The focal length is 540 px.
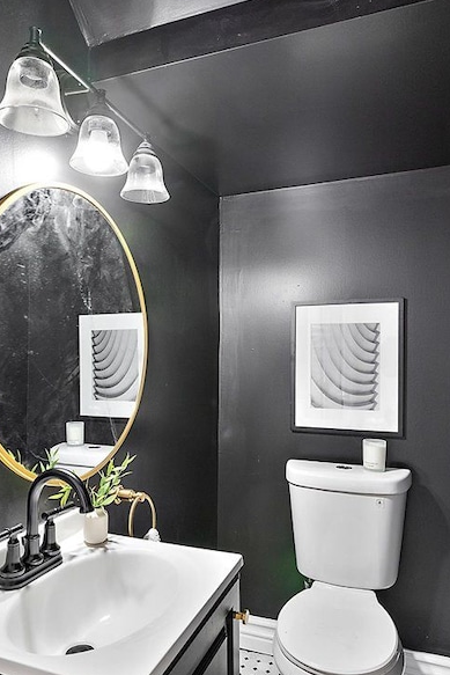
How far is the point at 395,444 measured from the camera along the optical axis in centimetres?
221

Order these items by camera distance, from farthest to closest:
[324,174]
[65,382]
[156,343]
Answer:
1. [324,174]
2. [156,343]
3. [65,382]

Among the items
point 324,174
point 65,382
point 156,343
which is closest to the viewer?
point 65,382

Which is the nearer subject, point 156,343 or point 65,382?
point 65,382

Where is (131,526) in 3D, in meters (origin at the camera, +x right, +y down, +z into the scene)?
(-0.29, 0.59, 1.65)

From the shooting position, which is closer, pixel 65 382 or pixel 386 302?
pixel 65 382

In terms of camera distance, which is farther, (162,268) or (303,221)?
(303,221)

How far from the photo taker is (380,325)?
7.36 ft

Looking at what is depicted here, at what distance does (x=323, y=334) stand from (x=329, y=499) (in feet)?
2.24

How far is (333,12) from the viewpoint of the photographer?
1.36 meters

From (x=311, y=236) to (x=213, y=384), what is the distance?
0.77 metres

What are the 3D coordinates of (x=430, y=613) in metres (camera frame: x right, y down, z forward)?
(0.81, 1.09, 2.14)

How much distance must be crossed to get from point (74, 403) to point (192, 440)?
33.8 inches

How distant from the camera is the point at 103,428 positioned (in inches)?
59.3

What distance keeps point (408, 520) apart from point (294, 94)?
163 centimetres

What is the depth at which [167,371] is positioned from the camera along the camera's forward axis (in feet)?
6.47

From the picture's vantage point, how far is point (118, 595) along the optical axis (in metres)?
1.21

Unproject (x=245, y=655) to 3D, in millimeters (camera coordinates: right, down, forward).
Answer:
(90, 1405, 2321)

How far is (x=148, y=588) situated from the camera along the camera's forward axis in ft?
3.91

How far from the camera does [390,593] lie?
7.17 feet

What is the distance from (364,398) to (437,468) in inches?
15.1

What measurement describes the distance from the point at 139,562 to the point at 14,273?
0.72m

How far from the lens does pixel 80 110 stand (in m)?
1.55
